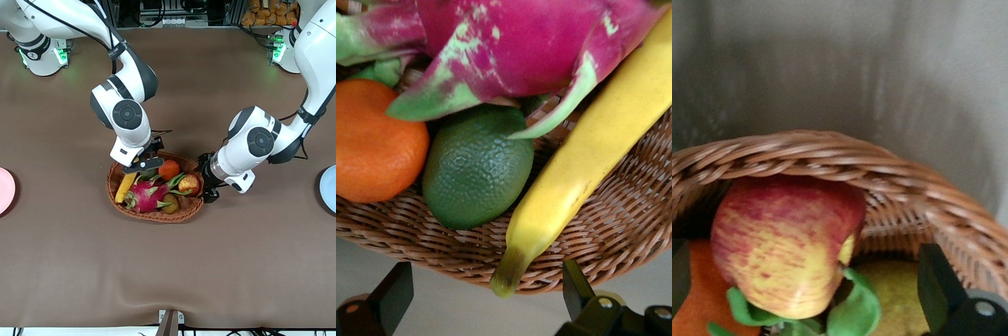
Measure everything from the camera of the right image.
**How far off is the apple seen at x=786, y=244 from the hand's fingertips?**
15mm

